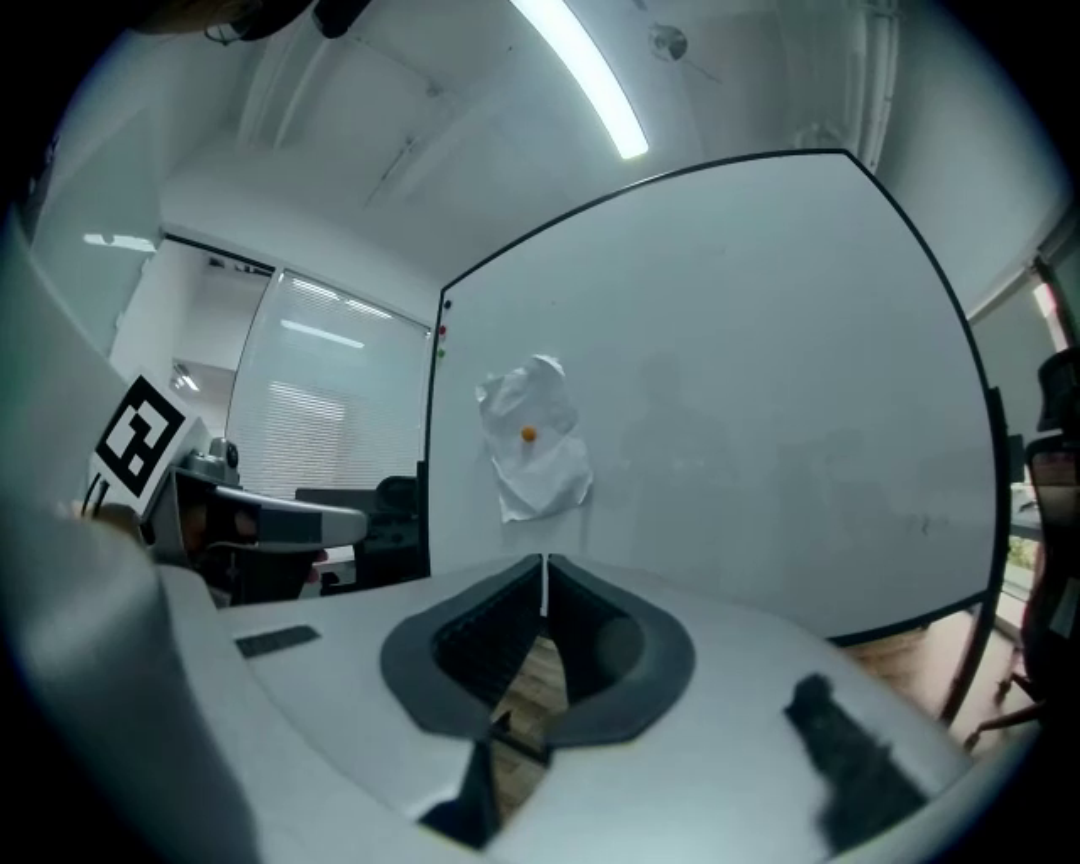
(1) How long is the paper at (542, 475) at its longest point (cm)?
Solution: My estimate is 28.9 centimetres.
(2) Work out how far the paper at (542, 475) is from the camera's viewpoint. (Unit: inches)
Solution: Somewhere near 17.7 inches.
